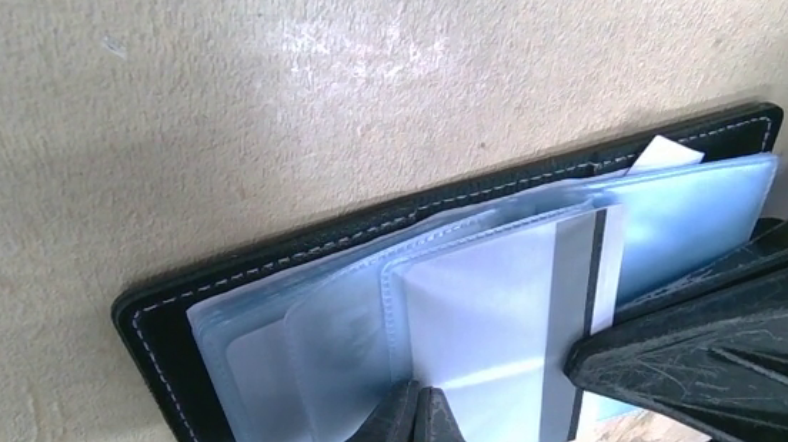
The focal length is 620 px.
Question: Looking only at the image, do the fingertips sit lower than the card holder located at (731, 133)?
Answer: Yes.

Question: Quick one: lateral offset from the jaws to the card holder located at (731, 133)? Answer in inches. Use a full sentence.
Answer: The lateral shift required before the jaws line up with the card holder located at (731, 133) is 3.1 inches right.

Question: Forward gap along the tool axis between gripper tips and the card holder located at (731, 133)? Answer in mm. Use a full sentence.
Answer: The approach-axis offset between the TCP and the card holder located at (731, 133) is 51 millimeters.

